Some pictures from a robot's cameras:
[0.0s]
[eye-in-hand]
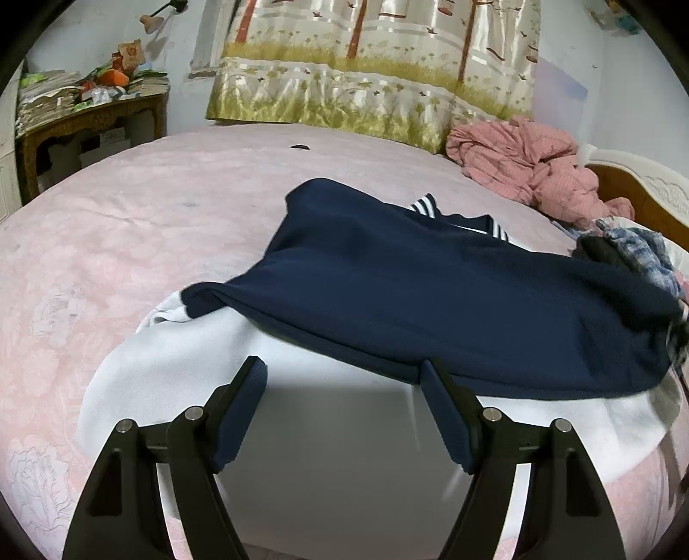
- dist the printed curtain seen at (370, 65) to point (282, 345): 126cm
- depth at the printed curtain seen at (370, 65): 85cm
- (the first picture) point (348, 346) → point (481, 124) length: 117cm
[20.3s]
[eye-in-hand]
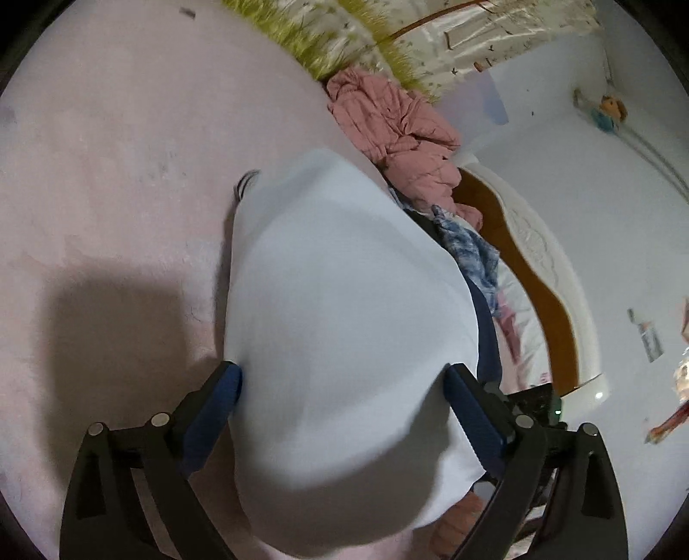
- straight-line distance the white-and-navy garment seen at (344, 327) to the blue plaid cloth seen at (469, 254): 46cm
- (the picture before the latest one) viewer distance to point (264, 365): 11cm
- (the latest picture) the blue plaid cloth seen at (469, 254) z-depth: 49cm
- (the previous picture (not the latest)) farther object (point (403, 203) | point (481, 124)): point (481, 124)
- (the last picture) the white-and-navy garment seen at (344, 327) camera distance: 11cm
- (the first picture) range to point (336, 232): 20cm
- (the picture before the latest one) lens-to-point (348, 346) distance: 12cm
